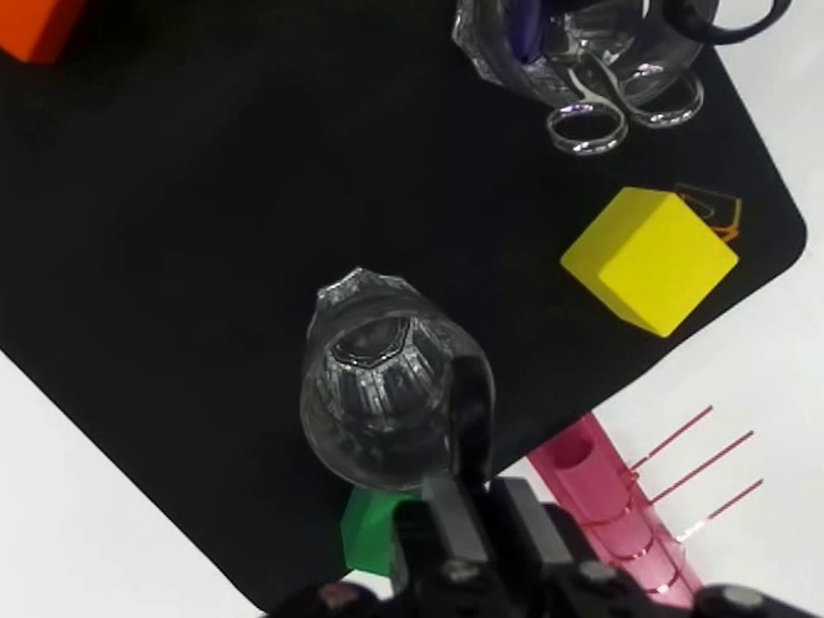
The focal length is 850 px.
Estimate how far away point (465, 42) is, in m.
0.397
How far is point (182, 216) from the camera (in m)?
0.426
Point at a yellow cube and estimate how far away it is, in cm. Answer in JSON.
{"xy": [648, 258], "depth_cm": 39.6}
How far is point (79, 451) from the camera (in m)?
0.474
